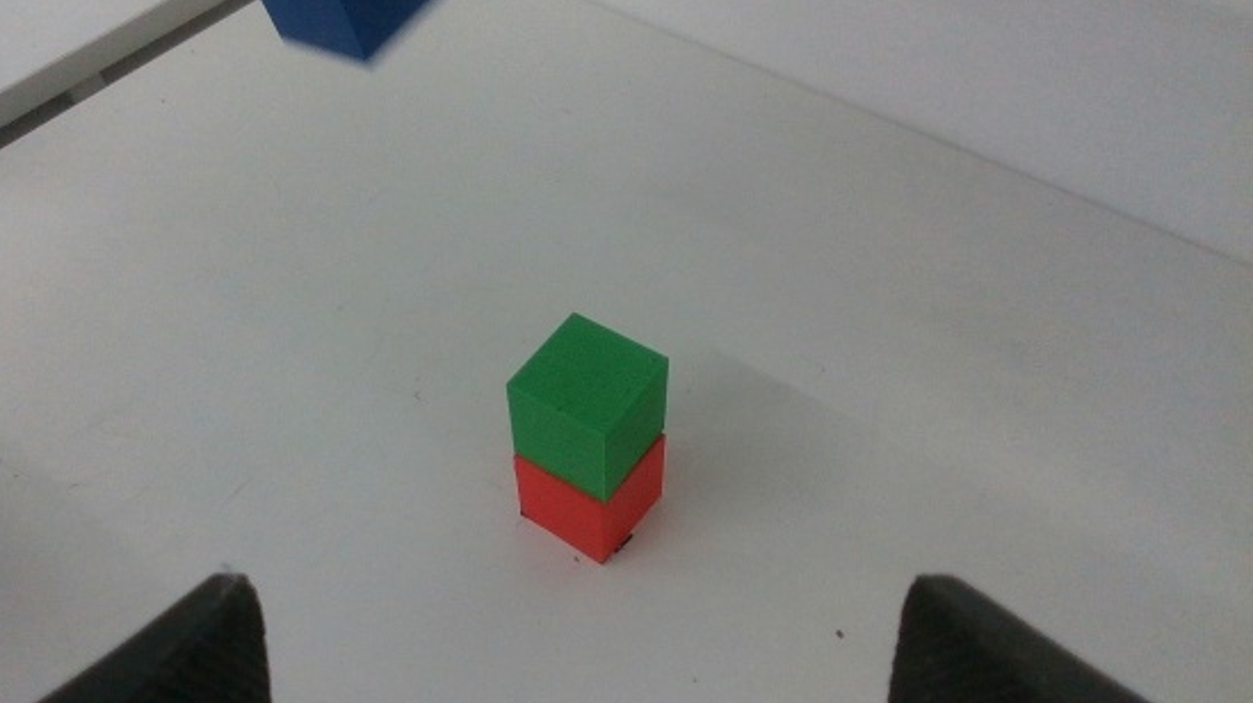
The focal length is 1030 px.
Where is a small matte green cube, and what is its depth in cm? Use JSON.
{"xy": [585, 391], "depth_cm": 42.6}
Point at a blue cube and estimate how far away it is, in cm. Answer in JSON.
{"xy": [336, 7], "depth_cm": 35.1}
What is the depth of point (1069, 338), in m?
0.555
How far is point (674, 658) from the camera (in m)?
0.455
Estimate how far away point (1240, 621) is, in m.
0.452
